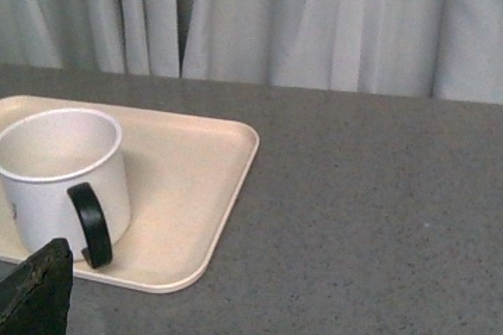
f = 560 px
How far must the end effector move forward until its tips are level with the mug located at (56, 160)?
Roughly 12.3 inches.
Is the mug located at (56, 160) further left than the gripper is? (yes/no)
Yes.
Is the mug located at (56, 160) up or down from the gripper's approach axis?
Down.
